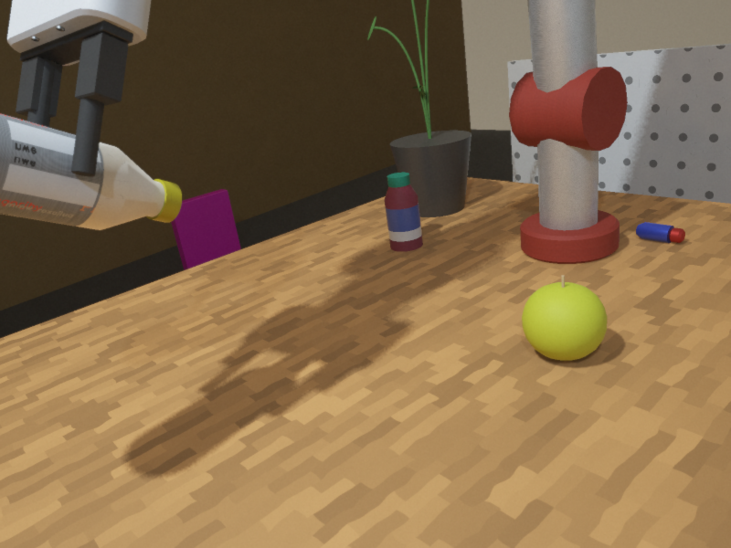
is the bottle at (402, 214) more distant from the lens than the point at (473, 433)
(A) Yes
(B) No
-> A
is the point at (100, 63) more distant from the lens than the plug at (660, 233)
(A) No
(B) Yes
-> A
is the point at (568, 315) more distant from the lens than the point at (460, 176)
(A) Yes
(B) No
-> B
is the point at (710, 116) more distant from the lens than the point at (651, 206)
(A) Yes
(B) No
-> A
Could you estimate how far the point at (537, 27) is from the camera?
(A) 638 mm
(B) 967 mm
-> A
